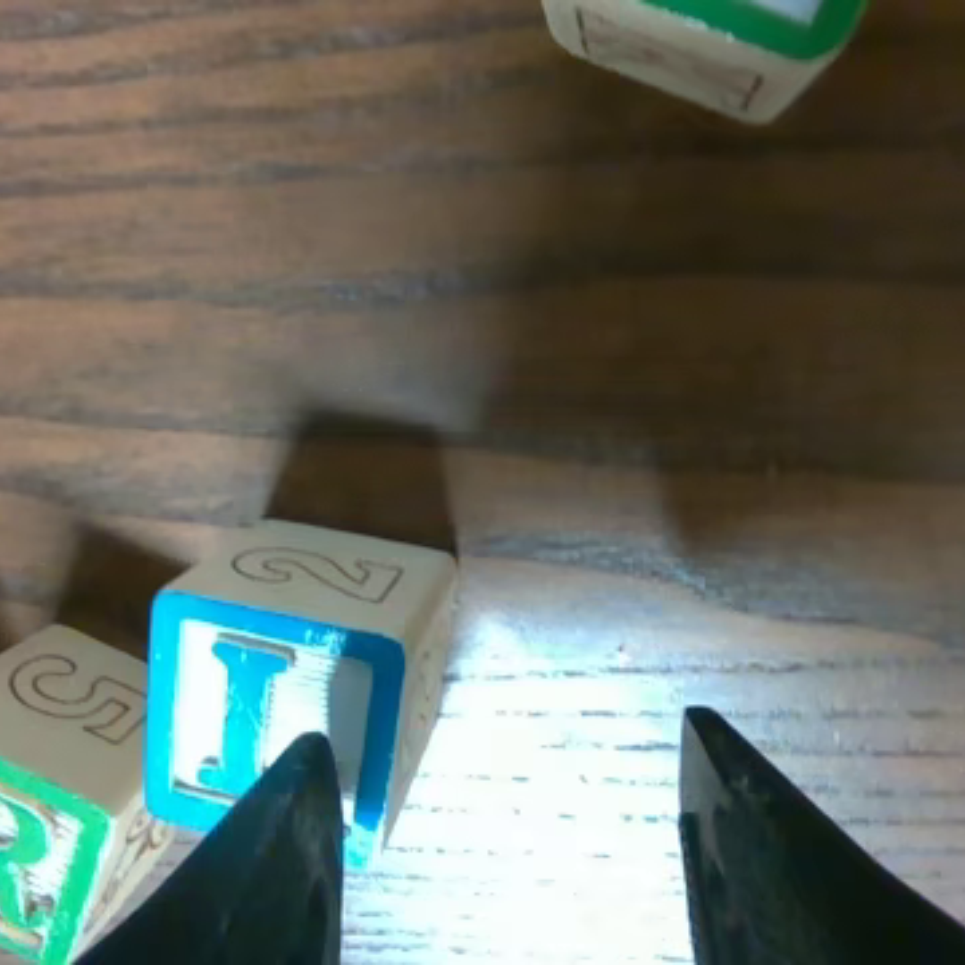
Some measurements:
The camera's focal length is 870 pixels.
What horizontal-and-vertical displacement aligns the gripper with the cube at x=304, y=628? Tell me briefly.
Approximately 2.0 centimetres left and 1.5 centimetres up.
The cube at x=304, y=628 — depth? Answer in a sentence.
That's 9.8 centimetres.
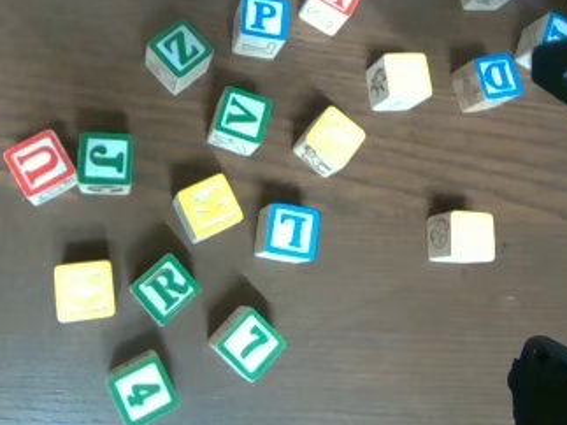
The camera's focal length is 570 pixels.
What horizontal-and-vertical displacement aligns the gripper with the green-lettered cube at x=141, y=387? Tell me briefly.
Approximately 4.6 centimetres left and 16.5 centimetres down.
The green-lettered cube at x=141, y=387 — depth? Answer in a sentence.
That's 30.3 centimetres.
